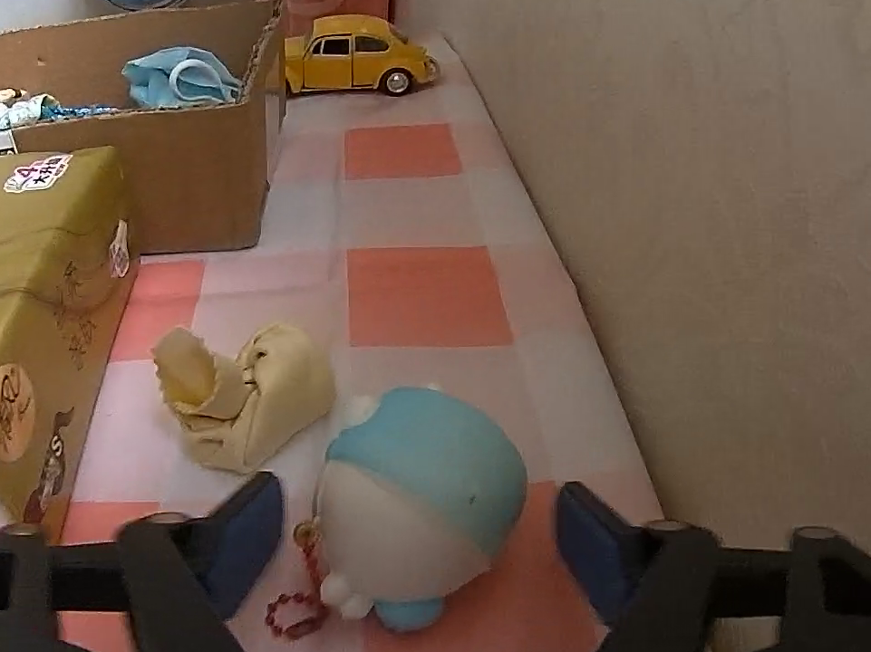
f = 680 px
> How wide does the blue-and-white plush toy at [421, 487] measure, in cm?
That'd be about 4.2 cm.
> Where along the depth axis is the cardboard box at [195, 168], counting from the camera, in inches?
About 9.1 in.
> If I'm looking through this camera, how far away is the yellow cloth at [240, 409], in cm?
I'd estimate 17.1 cm.
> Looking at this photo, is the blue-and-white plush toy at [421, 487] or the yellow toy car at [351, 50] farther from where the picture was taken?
The yellow toy car is further.
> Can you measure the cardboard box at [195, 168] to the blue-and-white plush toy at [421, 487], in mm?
Around 158 mm, point to point.
